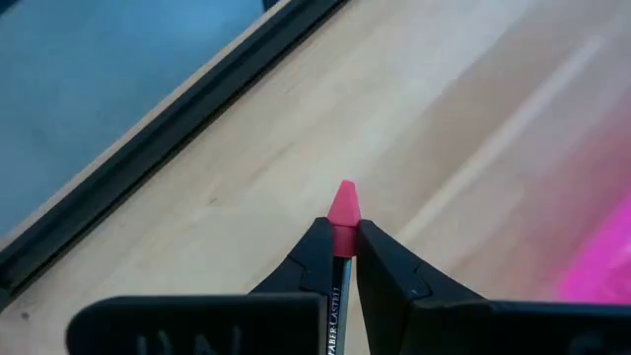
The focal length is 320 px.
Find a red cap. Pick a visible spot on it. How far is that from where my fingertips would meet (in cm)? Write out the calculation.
Where the fingertips would meet: pixel (348, 237), depth ≈ 11.0 cm
Red cap: pixel (345, 215), depth ≈ 10.3 cm
Ahead = object depth - fingertip depth = 10.3 - 11.0 = -0.7 cm
Right of the fingertips ≈ -0.1 cm
Down from the fingertips ≈ -0.8 cm
Distance = sqrt(ahead^2 + right^2 + down^2) = sqrt((-0.7)^2 + (-0.1)^2 + (-0.8)^2) = 1.1 cm
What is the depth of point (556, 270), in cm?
21.4
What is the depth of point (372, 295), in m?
0.08
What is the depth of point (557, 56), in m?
0.24
